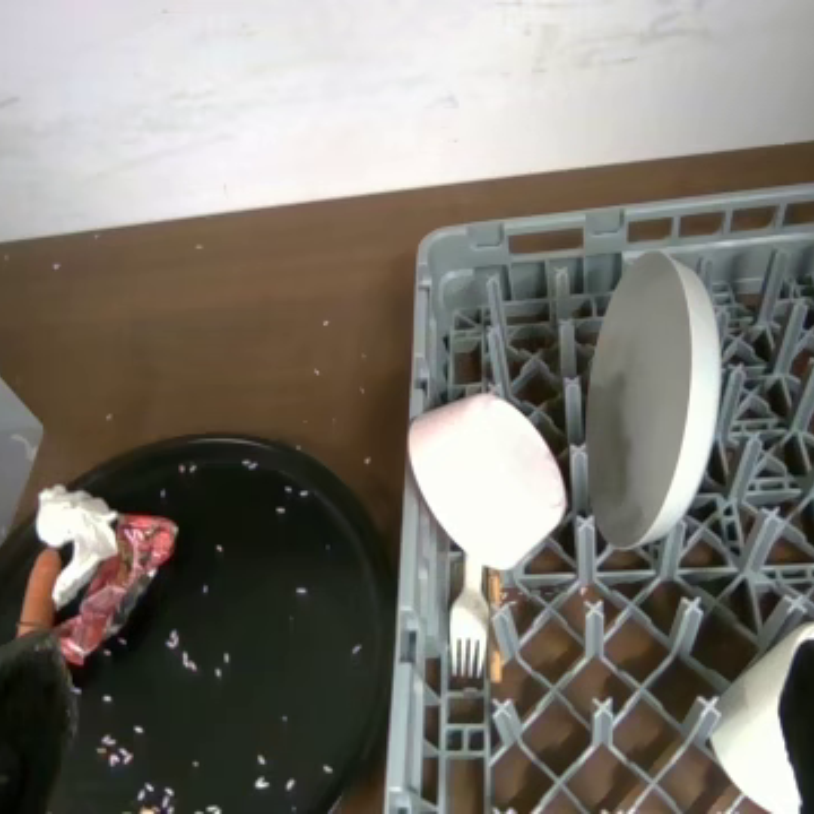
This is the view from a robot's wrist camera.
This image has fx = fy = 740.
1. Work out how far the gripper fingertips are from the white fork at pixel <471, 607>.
Looks like 42 cm.
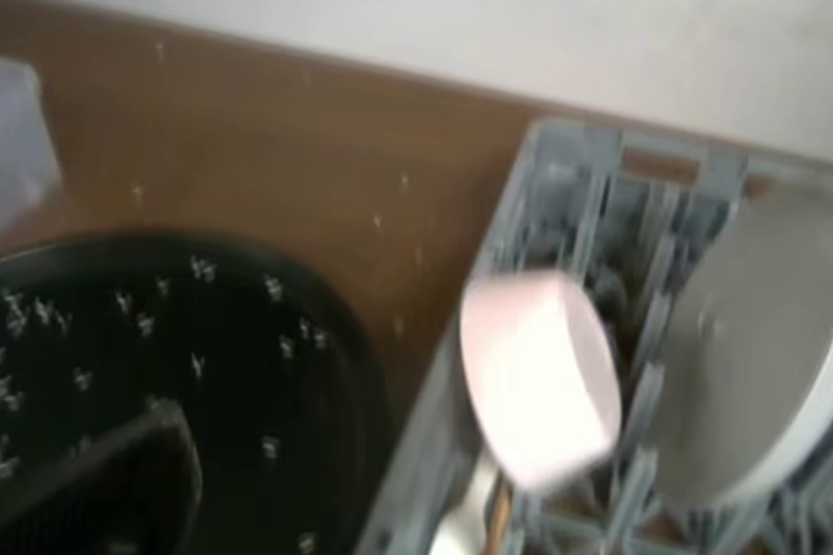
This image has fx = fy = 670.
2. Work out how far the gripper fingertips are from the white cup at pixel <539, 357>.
Looks like 24 cm.
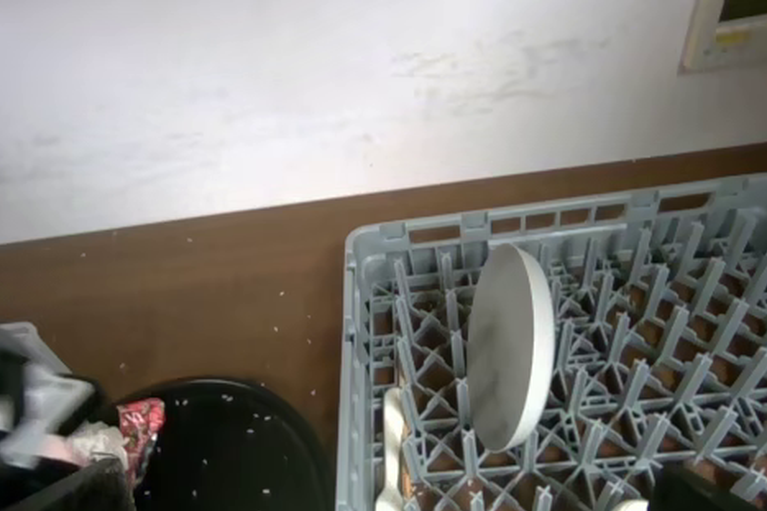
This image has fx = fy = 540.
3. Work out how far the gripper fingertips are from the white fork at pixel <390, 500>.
Looks like 43 cm.
